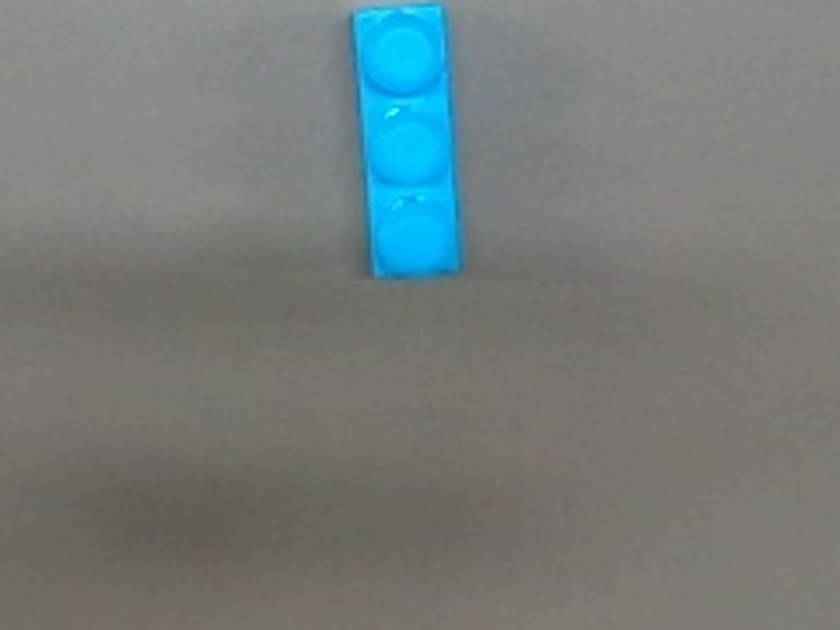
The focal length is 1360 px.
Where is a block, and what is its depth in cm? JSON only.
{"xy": [397, 40], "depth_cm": 45.8}
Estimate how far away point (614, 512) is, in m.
0.551
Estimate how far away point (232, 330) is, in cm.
53.0
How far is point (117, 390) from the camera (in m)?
0.535
